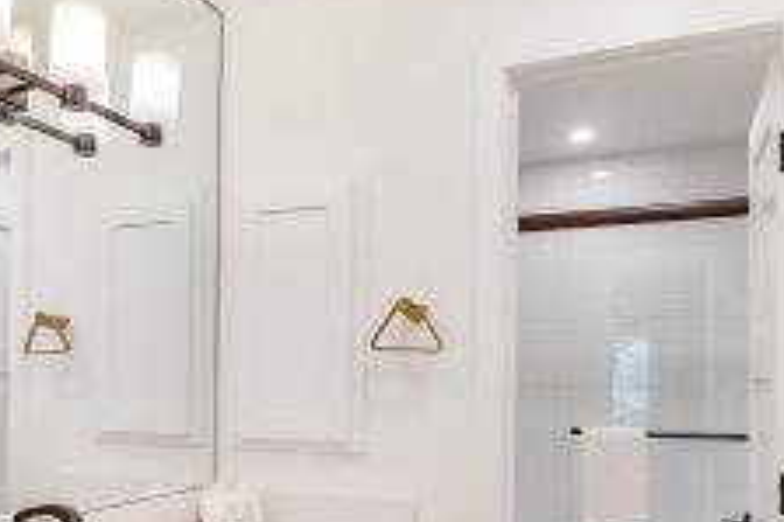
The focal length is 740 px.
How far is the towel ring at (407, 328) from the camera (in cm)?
188.1
